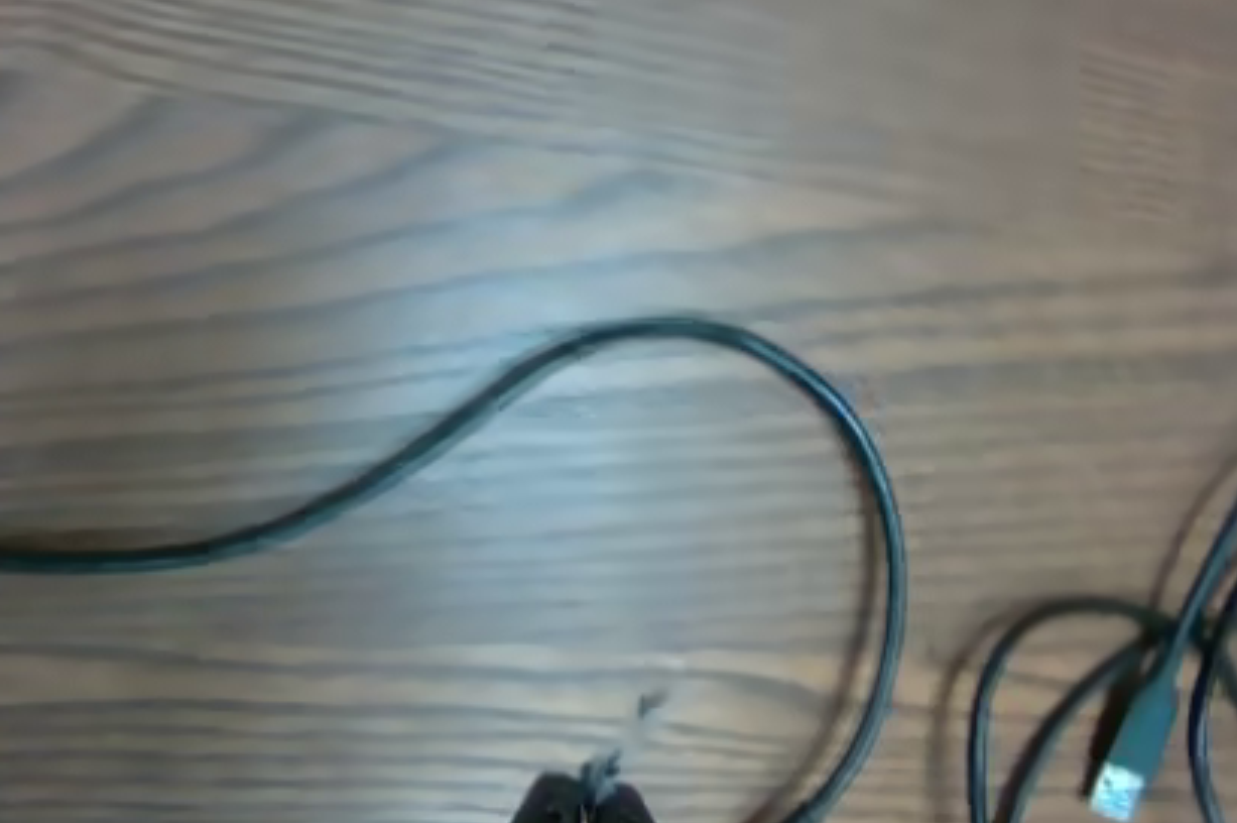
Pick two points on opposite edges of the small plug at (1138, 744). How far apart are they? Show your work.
Physical size ≈ 4.3 cm
Opposite edges: (1107, 818), (1165, 681)
Size in pixels = √((1165 − 1107)² + (818 − 681)²) = 149 px
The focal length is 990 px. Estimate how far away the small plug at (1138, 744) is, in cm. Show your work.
Distance from the camera = focal length × physical size / size in pixels = 990 × 4.3 / 149 = 28.6 cm
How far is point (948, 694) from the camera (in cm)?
27.1
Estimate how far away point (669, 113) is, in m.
0.241
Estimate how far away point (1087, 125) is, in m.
0.274
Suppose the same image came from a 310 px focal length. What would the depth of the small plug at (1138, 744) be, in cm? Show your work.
Distance from the camera = focal length × physical size / size in pixels = 310 × 4.3 / 149 = 8.9 cm
